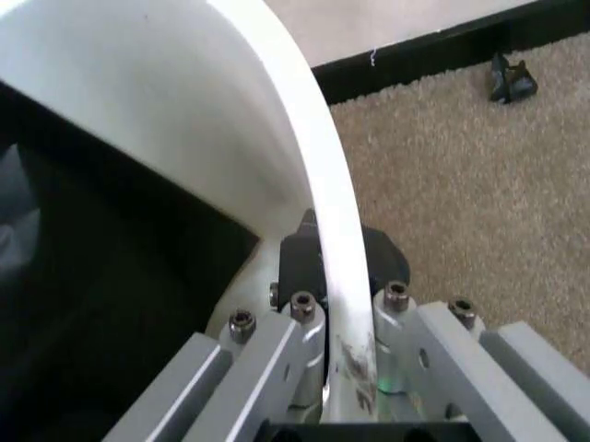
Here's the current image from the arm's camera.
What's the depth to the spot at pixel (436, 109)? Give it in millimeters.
387
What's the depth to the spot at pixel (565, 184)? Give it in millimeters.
327
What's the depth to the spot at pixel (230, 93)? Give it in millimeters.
153
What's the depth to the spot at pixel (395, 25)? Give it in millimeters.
349
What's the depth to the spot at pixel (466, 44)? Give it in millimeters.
372
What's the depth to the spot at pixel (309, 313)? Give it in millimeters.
87
